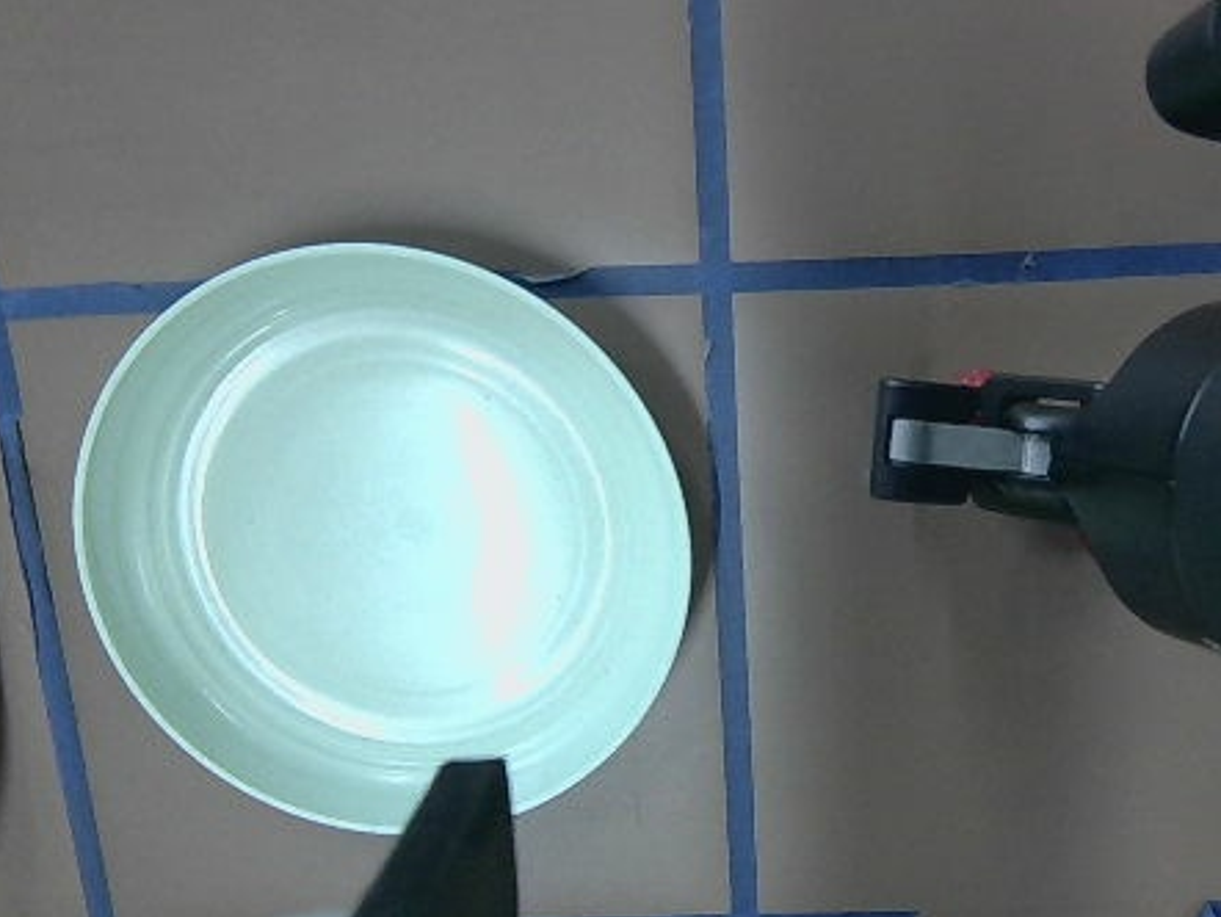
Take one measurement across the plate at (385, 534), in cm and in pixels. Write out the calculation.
Actual size ≈ 19.5 cm
Edges: (83, 581), (678, 487)
Size in the image = sqrt((678 - 83)^2 + (581 - 487)^2) = 602 px
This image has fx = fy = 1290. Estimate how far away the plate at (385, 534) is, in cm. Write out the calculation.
Depth = focal length * actual size / size in the image = 1290 * 19.5 / 602 = 41.8 cm
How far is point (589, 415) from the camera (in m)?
0.412
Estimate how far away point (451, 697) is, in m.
0.443
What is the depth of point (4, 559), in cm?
43.8
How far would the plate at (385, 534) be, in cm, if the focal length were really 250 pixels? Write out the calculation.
Depth = focal length * actual size / size in the image = 250 * 19.5 / 602 = 8.1 cm
